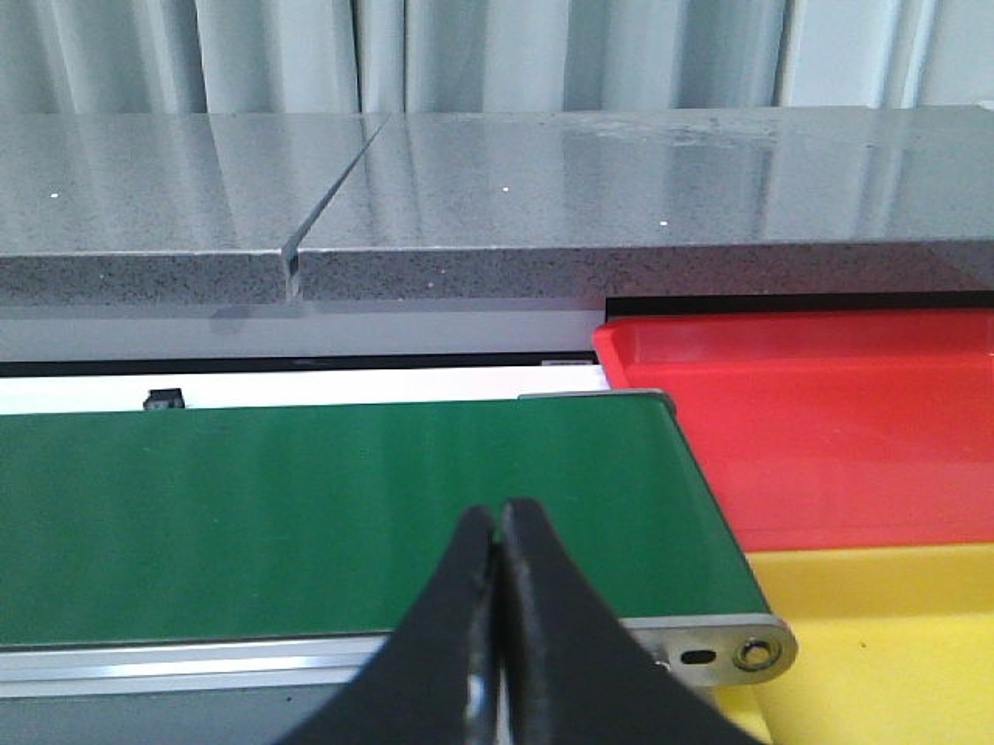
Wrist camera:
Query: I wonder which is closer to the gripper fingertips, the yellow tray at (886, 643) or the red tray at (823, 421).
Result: the yellow tray
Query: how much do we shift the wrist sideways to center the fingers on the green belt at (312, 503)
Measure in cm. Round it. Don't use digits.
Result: left: eight centimetres
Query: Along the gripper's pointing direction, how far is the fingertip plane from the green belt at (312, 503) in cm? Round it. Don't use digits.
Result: seventeen centimetres
